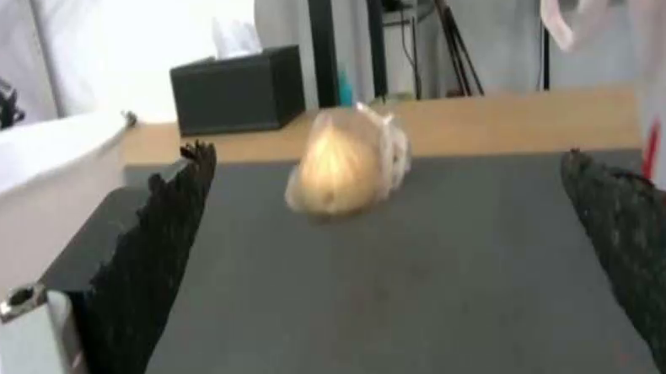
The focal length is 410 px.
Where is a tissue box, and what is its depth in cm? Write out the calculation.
Location: (239, 93)
Opposite edges: (176, 102), (302, 84)
Span in pixels = sqrt((302 - 176)**2 + (102 - 84)**2) = 127 px
Real span ~ 22.4 cm
Depth = focal length * real span / span in pixels = 410 * 22.4 / 127 = 72.3 cm
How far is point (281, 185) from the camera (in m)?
0.478
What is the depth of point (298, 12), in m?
0.997
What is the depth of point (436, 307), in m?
0.269
